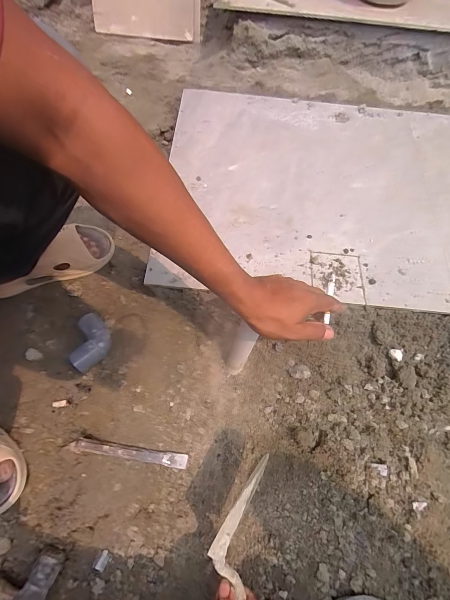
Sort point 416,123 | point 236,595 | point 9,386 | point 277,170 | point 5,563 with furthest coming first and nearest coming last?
point 416,123 > point 277,170 > point 9,386 > point 5,563 > point 236,595

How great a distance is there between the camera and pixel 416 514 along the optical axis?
1.329ft

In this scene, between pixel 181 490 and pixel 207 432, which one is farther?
pixel 207 432

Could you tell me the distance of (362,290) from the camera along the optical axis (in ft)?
1.894

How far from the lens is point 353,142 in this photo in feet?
2.476

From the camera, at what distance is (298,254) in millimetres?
601

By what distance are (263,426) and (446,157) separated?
781 millimetres

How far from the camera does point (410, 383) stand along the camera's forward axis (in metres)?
0.508

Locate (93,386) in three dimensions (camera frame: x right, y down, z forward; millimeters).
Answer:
(-227, 150, 495)

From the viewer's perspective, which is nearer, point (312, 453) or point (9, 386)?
point (312, 453)

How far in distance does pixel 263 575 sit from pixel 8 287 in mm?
640

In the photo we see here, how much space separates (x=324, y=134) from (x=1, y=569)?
1032 millimetres

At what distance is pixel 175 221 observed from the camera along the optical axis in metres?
0.284

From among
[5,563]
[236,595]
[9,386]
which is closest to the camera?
[236,595]

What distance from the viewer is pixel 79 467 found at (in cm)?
43.3

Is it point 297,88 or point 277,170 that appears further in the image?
point 297,88

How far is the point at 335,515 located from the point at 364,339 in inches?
11.59

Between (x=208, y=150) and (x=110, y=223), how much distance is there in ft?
0.938

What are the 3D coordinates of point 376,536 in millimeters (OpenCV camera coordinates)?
(210, 331, 399)

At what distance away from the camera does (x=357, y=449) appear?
0.429 meters

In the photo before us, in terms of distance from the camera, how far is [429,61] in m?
0.923

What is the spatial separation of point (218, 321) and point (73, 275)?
304 mm

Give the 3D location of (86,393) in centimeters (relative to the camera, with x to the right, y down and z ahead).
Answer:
(-23.7, 16.0, 48.9)
